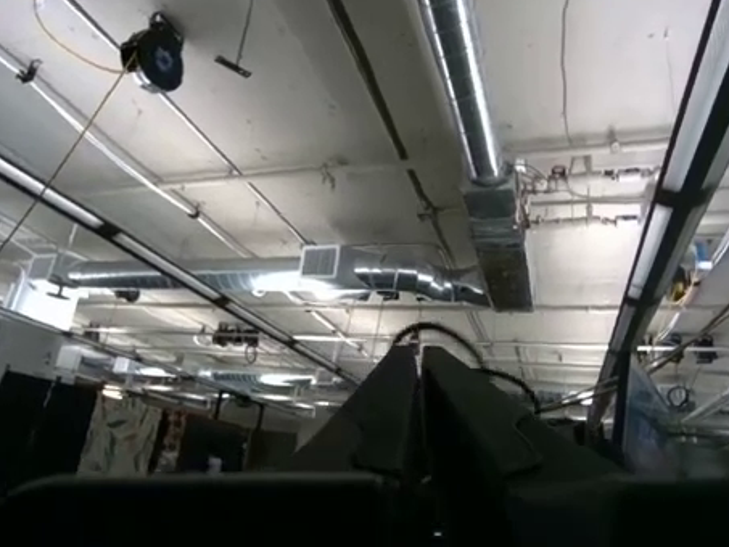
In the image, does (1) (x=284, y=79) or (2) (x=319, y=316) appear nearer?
(1) (x=284, y=79)

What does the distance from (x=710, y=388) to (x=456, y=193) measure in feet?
12.10

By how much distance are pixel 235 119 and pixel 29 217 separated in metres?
2.34

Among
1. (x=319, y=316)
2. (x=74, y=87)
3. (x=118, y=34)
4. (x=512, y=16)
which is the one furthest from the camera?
(x=319, y=316)

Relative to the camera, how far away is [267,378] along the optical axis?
5.63m

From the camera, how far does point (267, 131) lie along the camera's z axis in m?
3.10

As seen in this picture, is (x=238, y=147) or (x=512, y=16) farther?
(x=238, y=147)

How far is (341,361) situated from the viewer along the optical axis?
224.89 inches

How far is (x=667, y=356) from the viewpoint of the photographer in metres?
4.68

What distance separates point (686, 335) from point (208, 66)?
448.1cm

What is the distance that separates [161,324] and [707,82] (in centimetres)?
533.9

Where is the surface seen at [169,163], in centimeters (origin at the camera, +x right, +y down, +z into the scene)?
(-130.3, -73.6, 349.8)

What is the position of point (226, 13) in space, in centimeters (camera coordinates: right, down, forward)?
(-63.9, -119.9, 240.8)

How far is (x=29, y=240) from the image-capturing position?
4.55 m

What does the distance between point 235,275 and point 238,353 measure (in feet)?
6.29

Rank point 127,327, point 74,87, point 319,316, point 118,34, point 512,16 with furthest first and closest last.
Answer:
1. point 127,327
2. point 319,316
3. point 74,87
4. point 118,34
5. point 512,16

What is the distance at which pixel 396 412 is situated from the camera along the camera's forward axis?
7.4cm

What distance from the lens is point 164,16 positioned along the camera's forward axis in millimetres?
2458

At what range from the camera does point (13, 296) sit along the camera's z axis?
4935mm

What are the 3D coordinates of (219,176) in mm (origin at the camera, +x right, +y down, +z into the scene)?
(-981, -658, 3544)

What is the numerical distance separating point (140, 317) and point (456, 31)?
471.5cm

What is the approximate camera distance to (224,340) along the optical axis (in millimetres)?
5693
